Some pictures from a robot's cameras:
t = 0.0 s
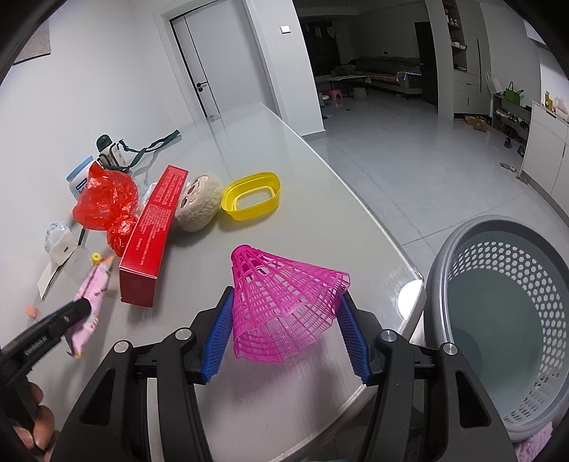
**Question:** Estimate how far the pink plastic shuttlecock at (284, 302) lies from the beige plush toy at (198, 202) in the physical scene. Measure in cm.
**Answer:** ~16.6cm

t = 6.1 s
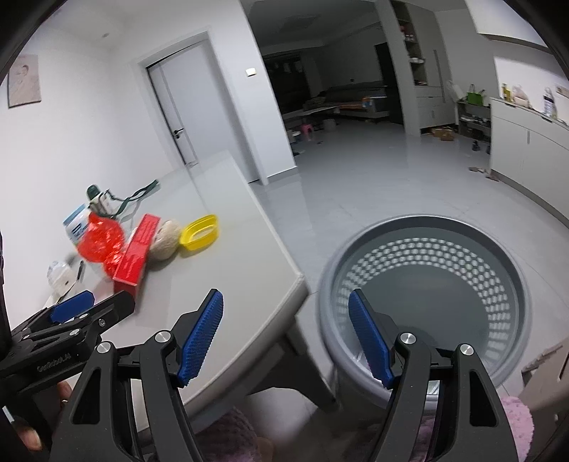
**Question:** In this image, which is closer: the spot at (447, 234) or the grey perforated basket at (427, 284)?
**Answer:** the spot at (447, 234)

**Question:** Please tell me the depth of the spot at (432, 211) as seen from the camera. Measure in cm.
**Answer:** ~129.4cm

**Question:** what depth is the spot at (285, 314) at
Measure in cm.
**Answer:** ~20.7cm

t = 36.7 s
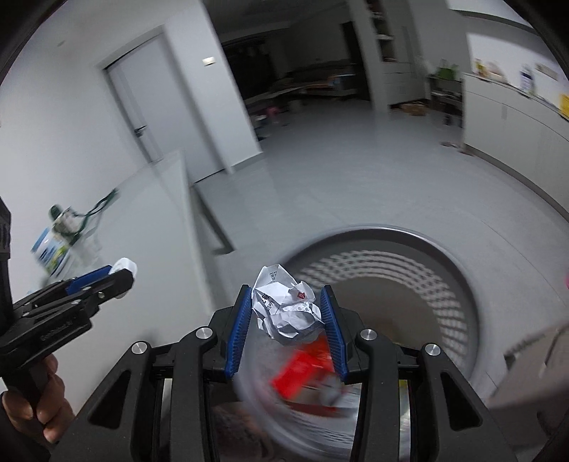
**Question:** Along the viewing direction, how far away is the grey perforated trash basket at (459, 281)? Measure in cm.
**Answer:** ~17.7cm

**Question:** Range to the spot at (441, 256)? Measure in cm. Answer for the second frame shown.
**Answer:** ~27.3cm

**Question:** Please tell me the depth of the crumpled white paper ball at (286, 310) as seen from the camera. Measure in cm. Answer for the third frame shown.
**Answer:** ~10.6cm

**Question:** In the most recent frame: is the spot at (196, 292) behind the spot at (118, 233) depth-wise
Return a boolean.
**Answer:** false

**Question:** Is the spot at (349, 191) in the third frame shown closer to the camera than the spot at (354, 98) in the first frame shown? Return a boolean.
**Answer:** true

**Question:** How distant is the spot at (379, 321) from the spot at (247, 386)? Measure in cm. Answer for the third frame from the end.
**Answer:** ~10.0cm

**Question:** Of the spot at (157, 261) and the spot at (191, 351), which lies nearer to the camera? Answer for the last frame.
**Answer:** the spot at (191, 351)

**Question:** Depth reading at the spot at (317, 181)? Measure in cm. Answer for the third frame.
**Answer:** ~168.8cm

